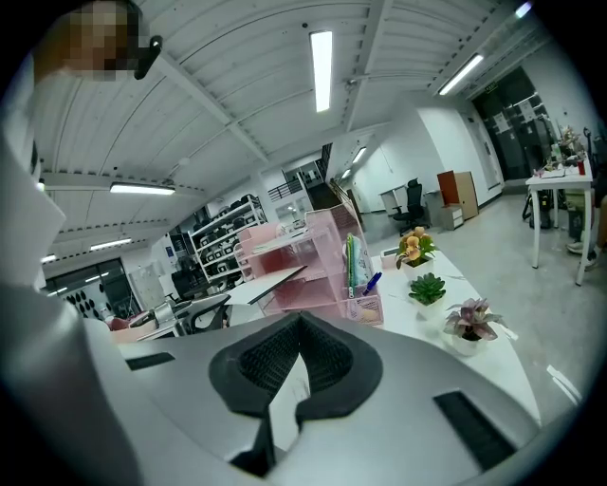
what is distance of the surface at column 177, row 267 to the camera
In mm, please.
around 5077 millimeters

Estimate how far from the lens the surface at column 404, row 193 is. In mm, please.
around 3189 millimeters

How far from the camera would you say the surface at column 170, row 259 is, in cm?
around 477.2 centimeters

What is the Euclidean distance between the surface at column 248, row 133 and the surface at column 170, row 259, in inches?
around 235.1 inches

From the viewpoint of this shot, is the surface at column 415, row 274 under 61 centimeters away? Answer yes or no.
yes

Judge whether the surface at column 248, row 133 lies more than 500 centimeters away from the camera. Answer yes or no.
no

